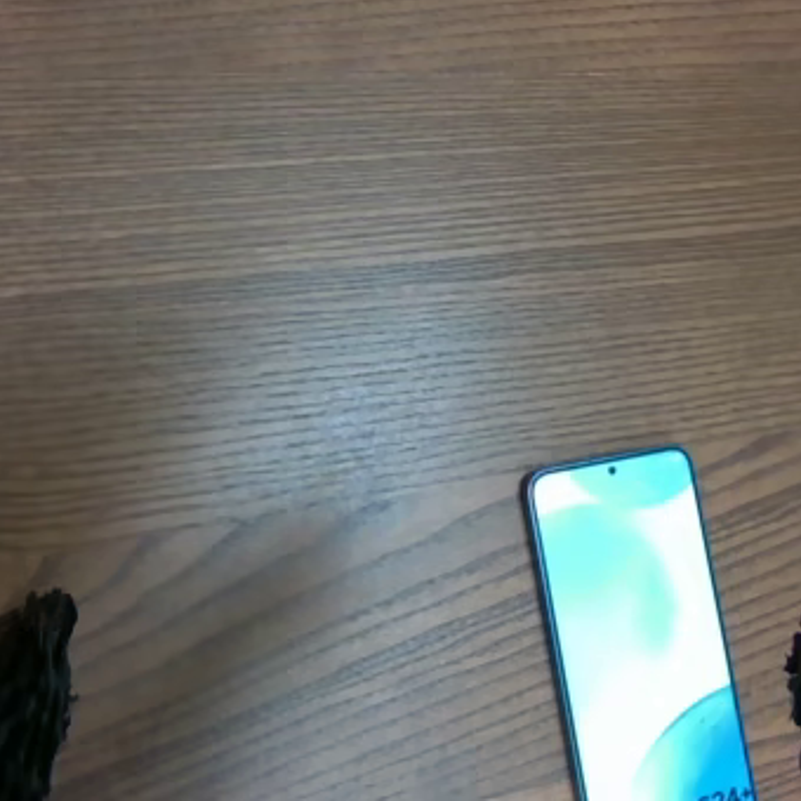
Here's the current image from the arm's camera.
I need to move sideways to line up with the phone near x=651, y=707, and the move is 8cm to the right.
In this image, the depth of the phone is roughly 31cm.
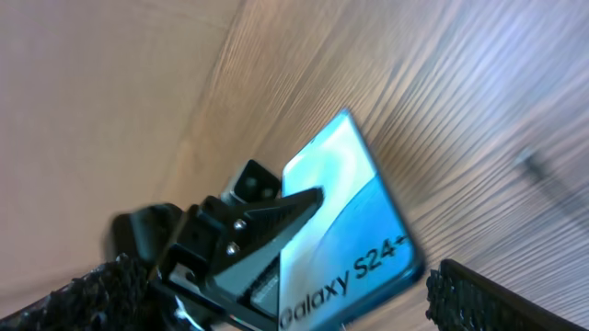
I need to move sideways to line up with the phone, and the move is 3cm to the right.
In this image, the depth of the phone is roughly 13cm.
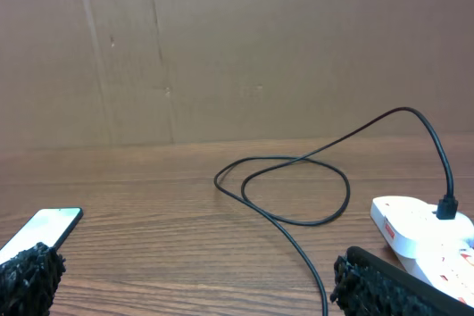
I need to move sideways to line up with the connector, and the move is 23cm to the right.
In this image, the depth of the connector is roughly 26cm.
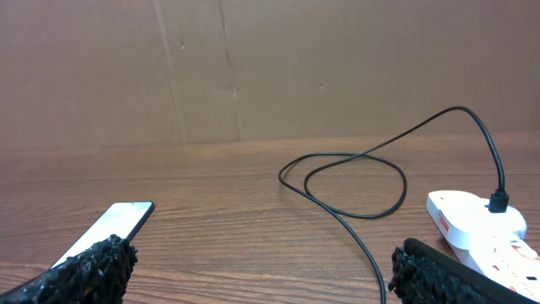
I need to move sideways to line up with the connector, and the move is 23cm to the right.
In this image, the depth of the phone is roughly 40cm.
